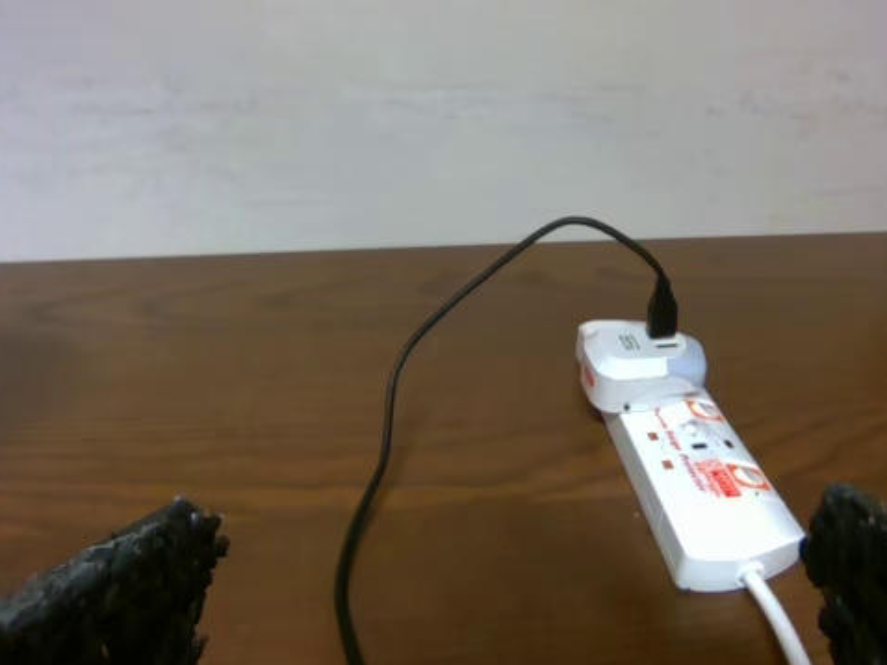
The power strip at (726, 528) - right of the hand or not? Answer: yes
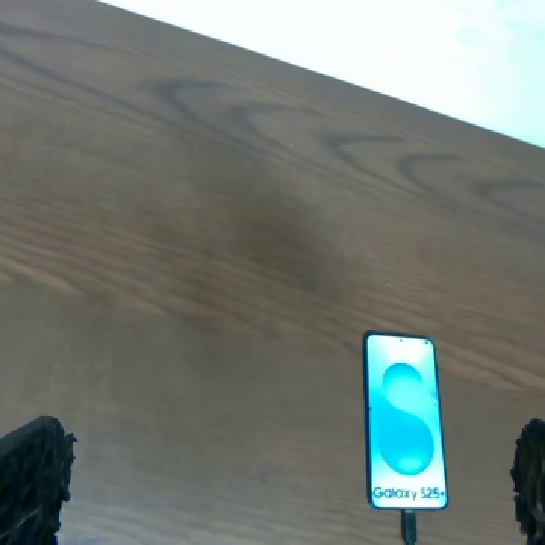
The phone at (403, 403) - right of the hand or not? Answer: yes
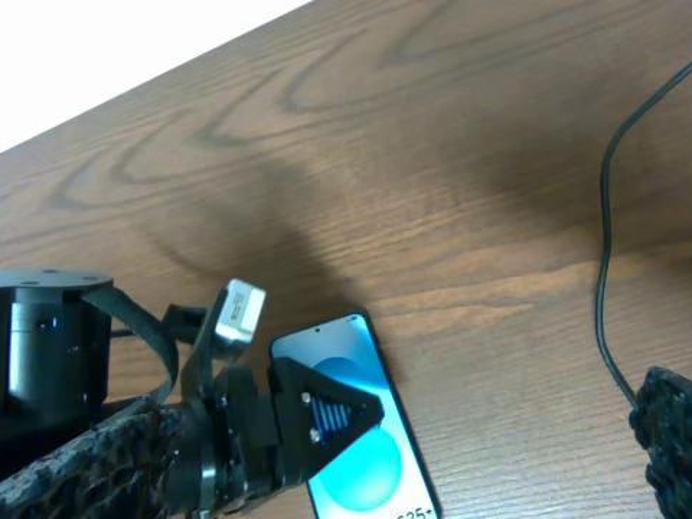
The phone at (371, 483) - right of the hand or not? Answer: no
